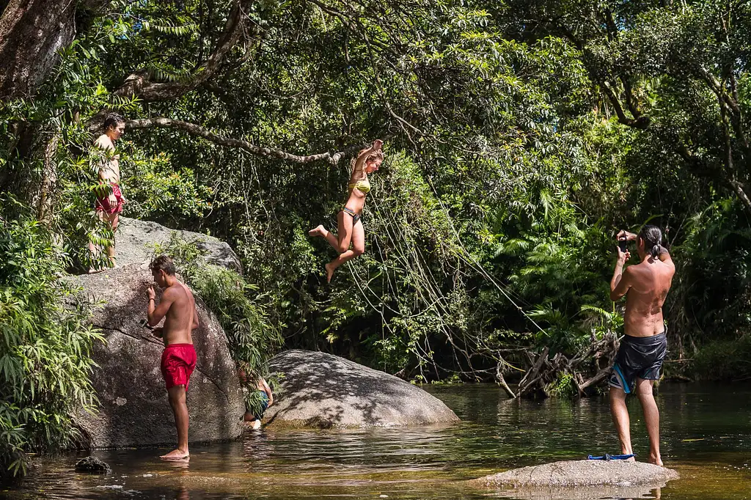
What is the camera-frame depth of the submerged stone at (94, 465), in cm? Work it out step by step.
Opposite edges: (74, 465), (109, 465)
True size across the line of sight ≈ 32.5 cm
Apparent size = 109 - 74 = 35 px
Focal length ≈ 900 px
Distance = focal length * true size / apparent size = 900 * 32.5 / 35 = 835.7 cm
